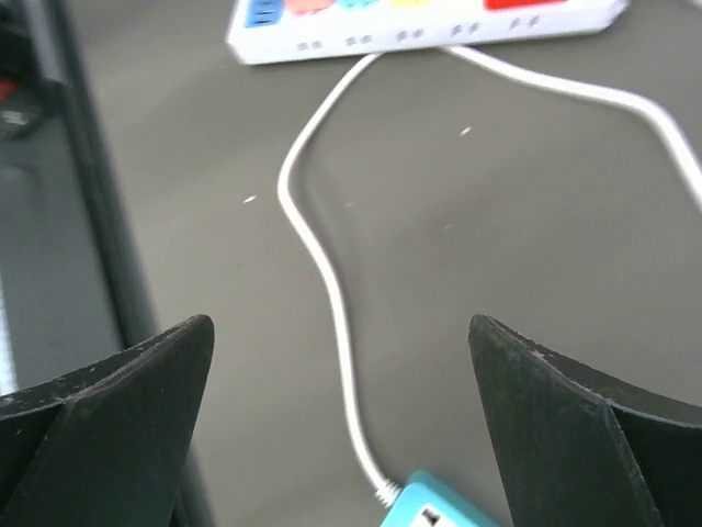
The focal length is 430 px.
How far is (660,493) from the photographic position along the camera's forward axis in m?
0.061

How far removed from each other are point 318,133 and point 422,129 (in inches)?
3.46

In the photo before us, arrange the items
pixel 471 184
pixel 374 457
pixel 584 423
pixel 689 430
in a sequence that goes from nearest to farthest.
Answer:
pixel 689 430
pixel 584 423
pixel 374 457
pixel 471 184

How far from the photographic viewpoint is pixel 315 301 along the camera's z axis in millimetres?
334

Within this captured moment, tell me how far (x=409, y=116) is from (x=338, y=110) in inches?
2.44

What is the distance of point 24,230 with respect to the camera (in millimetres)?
420

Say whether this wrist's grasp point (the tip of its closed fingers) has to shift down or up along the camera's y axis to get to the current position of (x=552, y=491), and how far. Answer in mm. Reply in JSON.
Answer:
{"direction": "down", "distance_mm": 28}

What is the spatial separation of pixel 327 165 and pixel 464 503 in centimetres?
26.7

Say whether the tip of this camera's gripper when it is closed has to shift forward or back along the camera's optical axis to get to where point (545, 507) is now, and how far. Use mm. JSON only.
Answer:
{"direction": "back", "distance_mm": 55}

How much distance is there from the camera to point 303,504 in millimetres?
303

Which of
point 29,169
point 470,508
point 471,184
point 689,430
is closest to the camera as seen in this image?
point 689,430

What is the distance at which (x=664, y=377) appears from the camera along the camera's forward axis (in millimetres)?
266

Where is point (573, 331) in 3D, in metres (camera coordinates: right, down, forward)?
(0.148, 0.043, 0.285)

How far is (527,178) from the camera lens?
0.315 metres

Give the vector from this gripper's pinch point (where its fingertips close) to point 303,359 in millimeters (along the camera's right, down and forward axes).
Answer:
(-32, 50, 177)

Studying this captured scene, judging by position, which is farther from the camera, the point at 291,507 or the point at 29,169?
the point at 29,169

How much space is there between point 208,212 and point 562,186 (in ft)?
0.934

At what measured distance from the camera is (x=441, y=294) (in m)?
0.312

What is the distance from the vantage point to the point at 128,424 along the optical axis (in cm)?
9.2

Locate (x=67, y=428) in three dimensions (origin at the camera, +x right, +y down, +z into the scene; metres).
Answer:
(-0.048, 0.027, 0.071)

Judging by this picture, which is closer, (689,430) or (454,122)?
(689,430)

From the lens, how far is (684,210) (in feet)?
0.932

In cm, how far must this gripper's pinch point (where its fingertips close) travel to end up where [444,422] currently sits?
18.0

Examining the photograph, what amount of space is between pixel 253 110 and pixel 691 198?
0.346 metres

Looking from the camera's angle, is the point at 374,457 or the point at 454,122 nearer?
the point at 374,457

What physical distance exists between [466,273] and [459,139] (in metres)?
0.106

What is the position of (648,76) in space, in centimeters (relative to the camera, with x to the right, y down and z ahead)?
(21.7, -13.9, 30.9)
